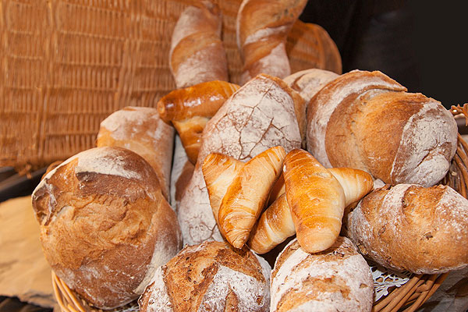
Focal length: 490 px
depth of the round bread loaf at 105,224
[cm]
60.9 centimeters
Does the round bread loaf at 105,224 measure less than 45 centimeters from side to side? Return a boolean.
true
